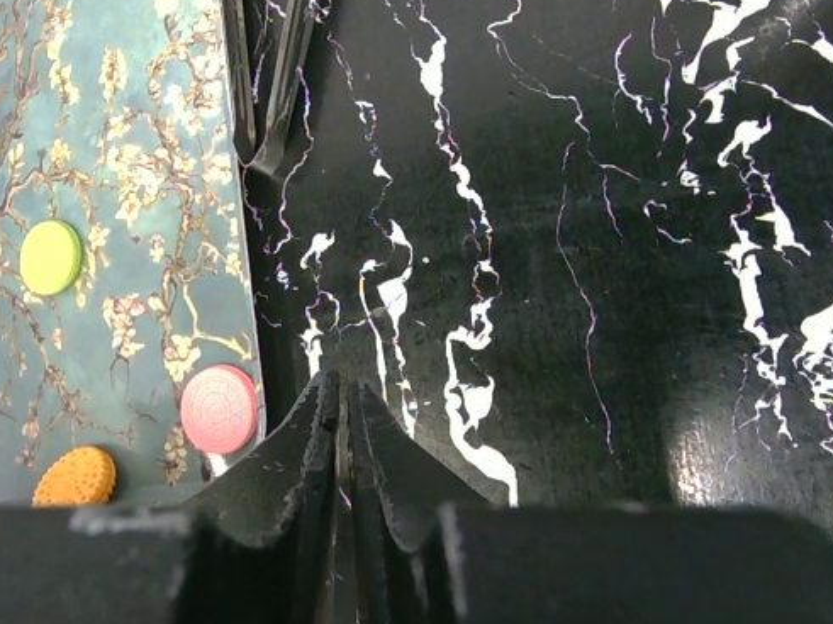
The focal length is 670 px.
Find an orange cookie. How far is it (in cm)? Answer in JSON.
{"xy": [75, 479], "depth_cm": 35.7}
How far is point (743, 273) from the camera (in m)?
0.254
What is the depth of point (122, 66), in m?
0.392
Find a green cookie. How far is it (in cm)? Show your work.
Pixel: (51, 256)
Edges: (50, 219), (50, 295)
Size in the image = 295 - 219 = 76 px
True size: about 4.6 cm
Distance from the camera = focal length * true size / size in the image = 670 * 4.6 / 76 = 40.6 cm
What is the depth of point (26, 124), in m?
0.422
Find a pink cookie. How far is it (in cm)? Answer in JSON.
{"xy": [219, 409], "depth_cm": 33.7}
